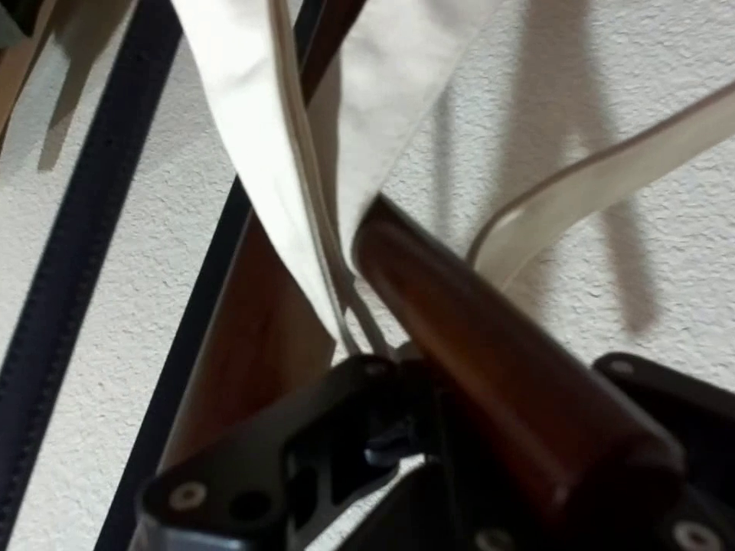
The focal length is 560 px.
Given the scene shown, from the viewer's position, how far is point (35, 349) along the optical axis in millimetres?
167

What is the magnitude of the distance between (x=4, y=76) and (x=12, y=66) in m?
0.014

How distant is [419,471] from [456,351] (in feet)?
0.071

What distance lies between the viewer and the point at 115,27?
27.82 inches

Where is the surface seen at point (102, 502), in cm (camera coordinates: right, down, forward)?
(-21.6, 18.5, 45.4)

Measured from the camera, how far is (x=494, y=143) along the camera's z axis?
426mm

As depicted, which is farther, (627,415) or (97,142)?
(97,142)

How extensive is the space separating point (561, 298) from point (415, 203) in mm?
132

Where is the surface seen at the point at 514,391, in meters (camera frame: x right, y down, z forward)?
(0.023, 0.018, 0.088)

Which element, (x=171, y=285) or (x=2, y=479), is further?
(x=171, y=285)

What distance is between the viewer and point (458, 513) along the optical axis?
74 millimetres

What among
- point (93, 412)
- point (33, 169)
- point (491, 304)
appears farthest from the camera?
point (33, 169)

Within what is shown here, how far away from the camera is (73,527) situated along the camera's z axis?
45.5cm

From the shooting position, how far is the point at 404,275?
0.119m

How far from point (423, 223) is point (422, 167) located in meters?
0.048

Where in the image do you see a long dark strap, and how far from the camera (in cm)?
(58,268), 17.4 cm

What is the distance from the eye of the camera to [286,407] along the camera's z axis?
0.107 meters

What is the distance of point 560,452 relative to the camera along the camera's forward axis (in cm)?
7.9
